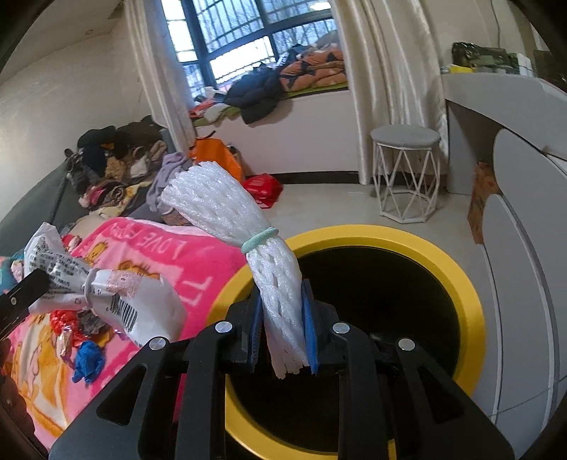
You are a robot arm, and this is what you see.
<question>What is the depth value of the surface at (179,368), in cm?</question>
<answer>6.1 centimeters</answer>
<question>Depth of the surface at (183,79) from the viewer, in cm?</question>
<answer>155.1 centimeters</answer>
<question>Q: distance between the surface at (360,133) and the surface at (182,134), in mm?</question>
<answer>1447 millimeters</answer>
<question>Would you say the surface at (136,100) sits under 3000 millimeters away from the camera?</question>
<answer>yes</answer>
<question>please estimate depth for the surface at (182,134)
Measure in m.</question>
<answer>1.598 meters</answer>
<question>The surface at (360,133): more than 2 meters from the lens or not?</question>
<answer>no</answer>
